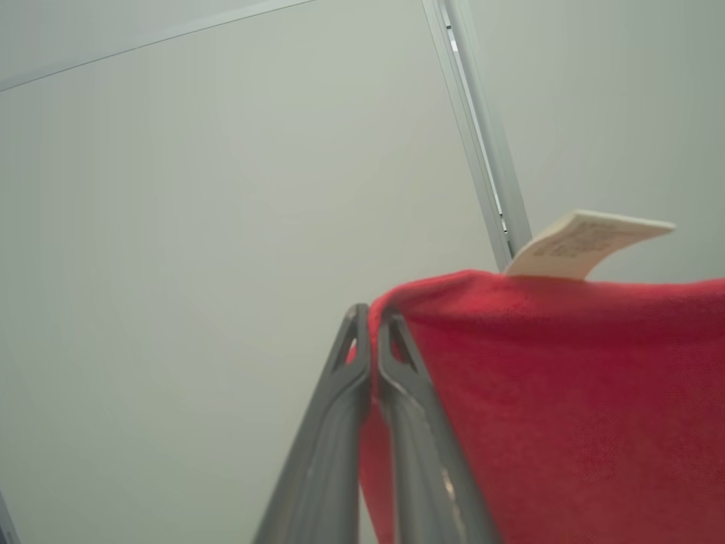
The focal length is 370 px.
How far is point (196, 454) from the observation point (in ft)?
1.981

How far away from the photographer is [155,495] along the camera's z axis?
60.3 centimetres

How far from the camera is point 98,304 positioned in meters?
0.583

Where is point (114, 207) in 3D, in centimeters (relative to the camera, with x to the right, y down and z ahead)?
(-37.7, -9.8, 57.5)

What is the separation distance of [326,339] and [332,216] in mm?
198

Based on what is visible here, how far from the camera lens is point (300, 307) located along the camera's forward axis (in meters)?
0.606

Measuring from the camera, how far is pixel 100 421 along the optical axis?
1.937ft

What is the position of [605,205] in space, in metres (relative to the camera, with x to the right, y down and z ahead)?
(0.414, -0.114, 0.614)

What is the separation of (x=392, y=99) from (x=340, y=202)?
18.8 cm

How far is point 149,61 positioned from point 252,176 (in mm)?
233

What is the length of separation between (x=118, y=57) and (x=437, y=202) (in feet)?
1.785

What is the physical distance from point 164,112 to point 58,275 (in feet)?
0.967

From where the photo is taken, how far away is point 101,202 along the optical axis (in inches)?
22.58

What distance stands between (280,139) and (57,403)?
1.754 feet

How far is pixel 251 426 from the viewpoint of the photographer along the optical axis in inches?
23.92

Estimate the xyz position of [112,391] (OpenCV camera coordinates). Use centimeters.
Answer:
(-38.6, 18.6, 59.0)

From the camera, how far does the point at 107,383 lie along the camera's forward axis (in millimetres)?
589

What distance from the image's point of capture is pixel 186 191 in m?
0.583
